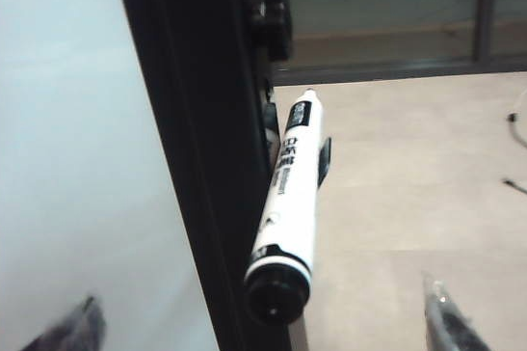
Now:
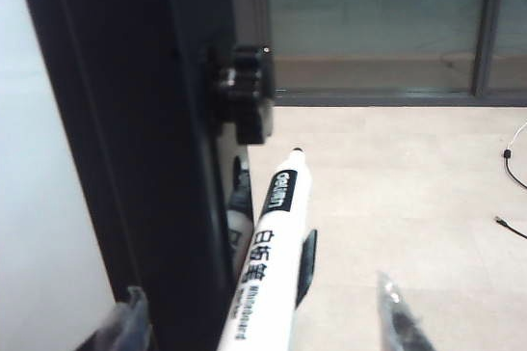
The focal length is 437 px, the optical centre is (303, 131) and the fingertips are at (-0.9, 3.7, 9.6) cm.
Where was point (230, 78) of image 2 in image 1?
[262, 10]
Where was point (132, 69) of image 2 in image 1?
[196, 4]
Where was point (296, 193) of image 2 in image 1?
[311, 115]
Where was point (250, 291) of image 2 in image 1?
[284, 170]
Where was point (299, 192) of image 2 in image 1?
[313, 115]
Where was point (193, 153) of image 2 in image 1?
[239, 65]
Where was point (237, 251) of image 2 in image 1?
[271, 151]
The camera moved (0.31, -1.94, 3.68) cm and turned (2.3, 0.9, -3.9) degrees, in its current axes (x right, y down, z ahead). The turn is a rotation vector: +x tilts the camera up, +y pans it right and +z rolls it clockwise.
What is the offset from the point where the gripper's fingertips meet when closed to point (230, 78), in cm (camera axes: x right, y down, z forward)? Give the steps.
Match in image 1: (262, 10)
Lens distortion: small
Corrected for the turn = (262, 10) rotated by (-2.3, -0.9, 3.9) degrees = (263, 26)
Shift in y = 26 - 78 = -52 px
Pixels from centre = 26 - 131 = -105 px
Depth = (focal length × move down - pixels from centre × move ahead) / shift = (437 × (-1.94) - (-105) × 3.68) / (-52) = (-847.78 - (-386.4)) / (-52) = -461.38 / (-52) = 8.9 cm
Right of the camera = (x - centre x) × depth / focal length = (230 - 303) × 8.9 / 437 = -1.5 cm
Down from the camera = (y - centre y) × depth / focal length = (78 - 131) × 8.9 / 437 = -1.1 cm
From the fingertips = (right, down, depth) - fingertips = (-1.5, -1.1, 8.9) - (-0.9, 3.7, 9.6) = (-0.6, -4.8, -0.7) cm
Between the fingers? no
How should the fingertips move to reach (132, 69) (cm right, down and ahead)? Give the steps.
Match in image 1: (196, 4)
Lens distortion: small
Corrected for the turn = (196, 4) rotated by (-2.3, -0.9, 3.9) degrees = (198, 15)
Shift in x = 198 - 132 = 66 px
Pixels from centre = 198 - 303 = -105 px
Depth = (focal length × move right - pixels from centre × move ahead) / shift = (437 × 0.31 - (-105) × 3.68) / 66 = (135.47 - (-386.4)) / 66 = 521.87 / 66 = 7.9 cm
Right of the camera = (x - centre x) × depth / focal length = (132 - 303) × 7.9 / 437 = -3.1 cm
Down from the camera = (y - centre y) × depth / focal length = (69 - 131) × 7.9 / 437 = -1.1 cm
From the fingertips = (right, down, depth) - fingertips = (-3.1, -1.1, 7.9) - (-0.9, 3.7, 9.6) = (-2.2, -4.8, -1.7) cm
Between the fingers? no
